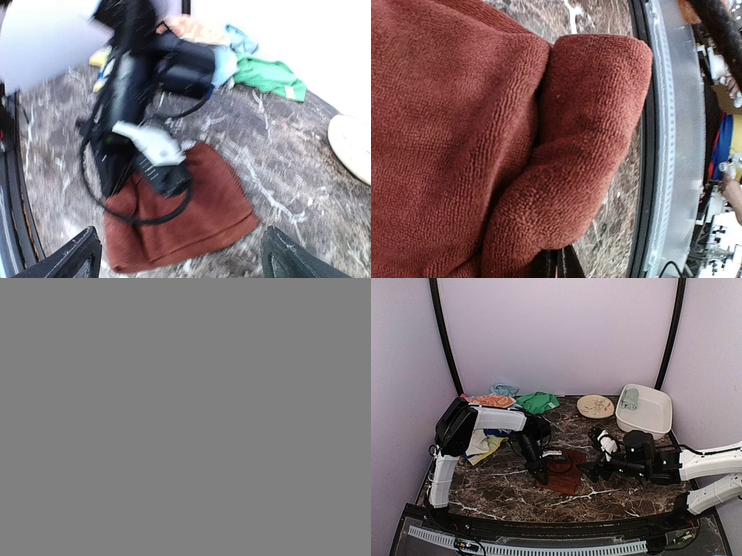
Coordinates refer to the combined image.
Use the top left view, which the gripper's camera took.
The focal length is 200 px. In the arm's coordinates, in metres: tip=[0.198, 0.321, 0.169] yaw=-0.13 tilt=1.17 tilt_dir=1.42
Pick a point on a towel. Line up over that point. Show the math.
Towel: pixel (203, 214)
Where the gripper would land: (176, 266)
Error right in the image ~ 0.034 m
Error up in the image ~ 0.068 m
Image right, in the arm's axes = (cos(yaw), sin(yaw)) = (cos(-0.13), sin(-0.13)) = (0.992, -0.130)
Image up, in the arm's axes = (-sin(yaw), cos(yaw)) = (0.130, 0.992)
Move = error right * image right + error up * image up = 0.034 * (0.992, -0.130) + 0.068 * (0.130, 0.992) = (0.043, 0.063) m
Goal = tip + move = (0.198, 0.321) + (0.043, 0.063) = (0.241, 0.384) m
Length of the move = sqrt(0.043**2 + 0.063**2) = 0.076 m
Lined up before the move (within 0.02 m)? 0.076 >= 0.02, so no
